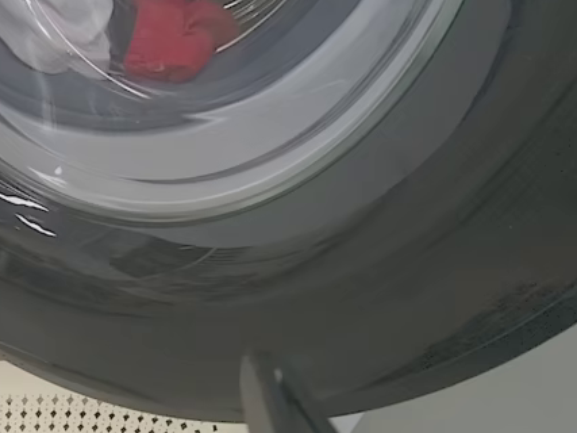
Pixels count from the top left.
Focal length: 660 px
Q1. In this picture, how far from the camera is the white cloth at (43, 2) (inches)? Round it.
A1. 18 in

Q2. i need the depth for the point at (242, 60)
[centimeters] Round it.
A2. 47 cm

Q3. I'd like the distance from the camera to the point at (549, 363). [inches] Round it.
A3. 36 in

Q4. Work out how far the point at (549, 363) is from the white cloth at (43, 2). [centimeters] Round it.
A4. 76 cm

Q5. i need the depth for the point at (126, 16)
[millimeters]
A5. 482 mm

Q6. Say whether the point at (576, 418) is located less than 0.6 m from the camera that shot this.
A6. no

